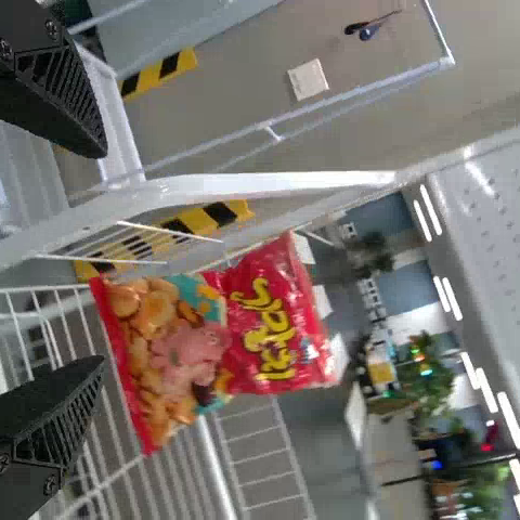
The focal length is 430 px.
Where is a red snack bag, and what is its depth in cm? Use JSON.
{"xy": [278, 352], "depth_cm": 42.9}
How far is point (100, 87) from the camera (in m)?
1.545
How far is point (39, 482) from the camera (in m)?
0.119
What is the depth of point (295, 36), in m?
1.570
